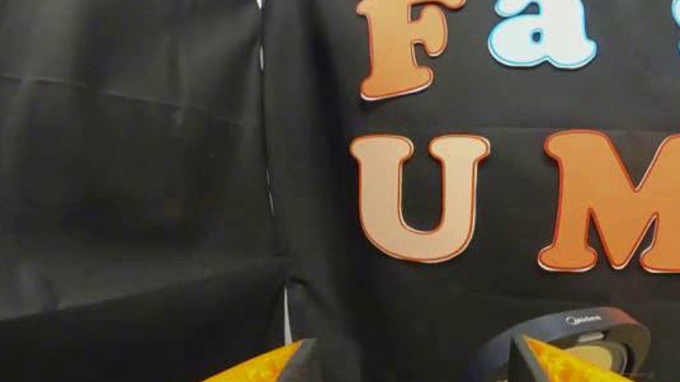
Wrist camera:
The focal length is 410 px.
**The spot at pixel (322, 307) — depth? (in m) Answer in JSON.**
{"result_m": 1.030}

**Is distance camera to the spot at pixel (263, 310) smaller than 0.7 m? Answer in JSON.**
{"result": false}

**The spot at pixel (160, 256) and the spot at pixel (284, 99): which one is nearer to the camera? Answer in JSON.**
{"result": "spot at pixel (160, 256)"}

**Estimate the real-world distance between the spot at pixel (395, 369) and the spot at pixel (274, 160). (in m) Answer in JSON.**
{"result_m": 0.695}

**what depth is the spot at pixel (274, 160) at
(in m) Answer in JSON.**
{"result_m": 1.011}

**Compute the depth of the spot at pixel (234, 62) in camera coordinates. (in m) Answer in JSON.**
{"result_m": 0.913}

